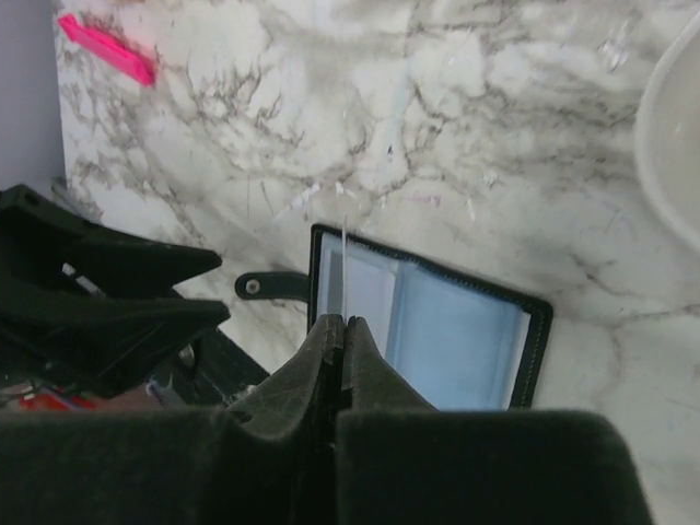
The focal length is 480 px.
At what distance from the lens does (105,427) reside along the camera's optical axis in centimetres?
3.4

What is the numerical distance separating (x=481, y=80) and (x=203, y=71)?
23.6cm

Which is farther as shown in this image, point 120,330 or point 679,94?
point 120,330

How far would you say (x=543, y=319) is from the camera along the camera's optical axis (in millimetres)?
215

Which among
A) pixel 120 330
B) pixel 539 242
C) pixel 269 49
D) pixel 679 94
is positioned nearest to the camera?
pixel 679 94

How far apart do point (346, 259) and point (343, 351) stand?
0.187 m

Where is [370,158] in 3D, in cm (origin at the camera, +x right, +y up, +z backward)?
(1.2, 6.0, -27.2)

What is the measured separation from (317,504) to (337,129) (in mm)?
249

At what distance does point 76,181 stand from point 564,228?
608mm

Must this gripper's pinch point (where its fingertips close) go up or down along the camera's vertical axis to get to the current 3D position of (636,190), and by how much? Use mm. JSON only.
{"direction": "up", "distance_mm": 48}

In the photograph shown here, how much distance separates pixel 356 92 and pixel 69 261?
0.195m

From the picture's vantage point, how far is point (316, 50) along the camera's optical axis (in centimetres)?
28.2

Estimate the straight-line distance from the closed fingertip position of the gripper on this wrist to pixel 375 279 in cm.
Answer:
12.9

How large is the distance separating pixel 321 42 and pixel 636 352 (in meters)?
0.232

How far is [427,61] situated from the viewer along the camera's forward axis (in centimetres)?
23.3

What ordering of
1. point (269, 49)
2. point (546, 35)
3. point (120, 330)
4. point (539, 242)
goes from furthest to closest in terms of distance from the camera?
point (269, 49), point (120, 330), point (539, 242), point (546, 35)

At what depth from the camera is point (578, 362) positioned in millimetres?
213

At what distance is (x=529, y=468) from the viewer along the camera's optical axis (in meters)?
0.030

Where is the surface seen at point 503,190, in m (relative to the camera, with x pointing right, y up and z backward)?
(0.072, 0.034, -0.220)

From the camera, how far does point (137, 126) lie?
46.1 centimetres

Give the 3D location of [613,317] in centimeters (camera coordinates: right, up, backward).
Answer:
(11.2, -2.4, -19.8)

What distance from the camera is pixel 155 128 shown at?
435 millimetres

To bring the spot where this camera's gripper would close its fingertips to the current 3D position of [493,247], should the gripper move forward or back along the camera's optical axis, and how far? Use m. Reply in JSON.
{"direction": "forward", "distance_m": 0.080}

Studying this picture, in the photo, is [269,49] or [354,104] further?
[269,49]

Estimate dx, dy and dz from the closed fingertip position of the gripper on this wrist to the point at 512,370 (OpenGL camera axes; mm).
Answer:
(80, -33, -79)

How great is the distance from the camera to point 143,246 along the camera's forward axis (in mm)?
294
